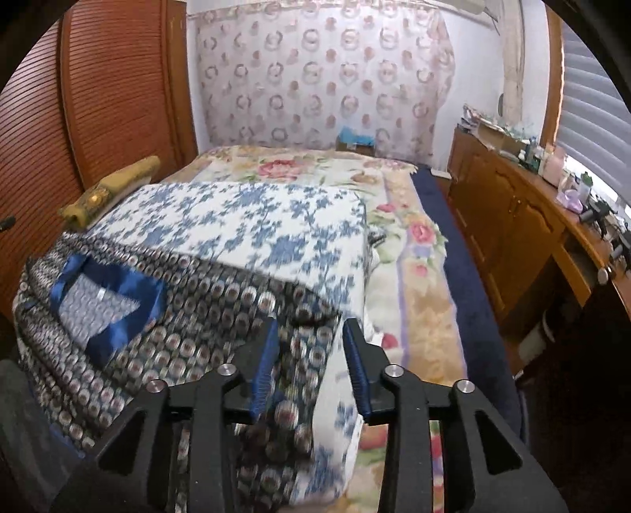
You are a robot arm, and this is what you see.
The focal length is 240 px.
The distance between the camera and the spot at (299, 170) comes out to 121.8 centimeters.
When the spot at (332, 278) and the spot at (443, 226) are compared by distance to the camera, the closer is the spot at (332, 278).
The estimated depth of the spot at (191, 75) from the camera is 160.3 centimeters.
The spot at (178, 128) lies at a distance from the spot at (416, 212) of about 146.1 centimeters.
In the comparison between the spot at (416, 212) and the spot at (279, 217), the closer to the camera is the spot at (279, 217).
